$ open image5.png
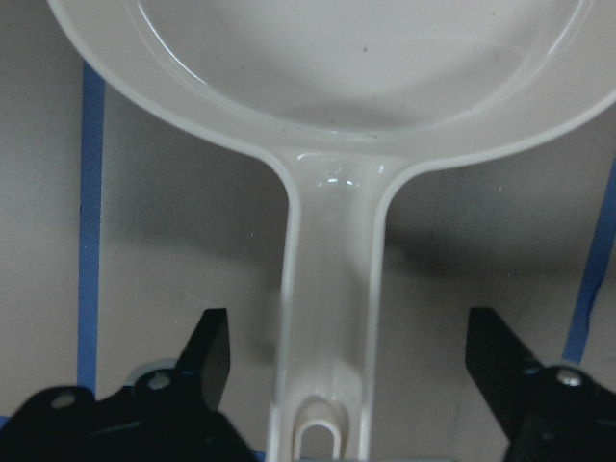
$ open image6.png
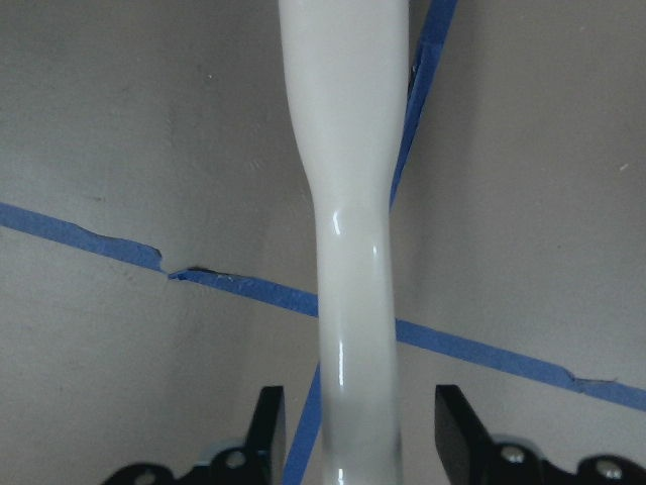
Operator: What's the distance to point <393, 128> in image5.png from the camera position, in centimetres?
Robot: The depth is 18.6 cm.
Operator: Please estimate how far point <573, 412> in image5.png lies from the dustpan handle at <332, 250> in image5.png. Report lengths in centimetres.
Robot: approx 8.5 cm
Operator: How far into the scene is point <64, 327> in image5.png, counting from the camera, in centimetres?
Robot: Maybe 21.9 cm.
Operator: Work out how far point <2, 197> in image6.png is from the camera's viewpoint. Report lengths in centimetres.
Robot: 19.9 cm.
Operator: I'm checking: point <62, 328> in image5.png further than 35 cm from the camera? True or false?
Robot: false
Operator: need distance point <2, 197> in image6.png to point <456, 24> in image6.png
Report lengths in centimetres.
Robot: About 20.2 cm.
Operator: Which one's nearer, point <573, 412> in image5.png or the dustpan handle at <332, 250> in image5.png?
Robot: The closer one is point <573, 412> in image5.png.
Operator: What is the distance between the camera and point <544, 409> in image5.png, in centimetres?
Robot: Around 9.4 cm.
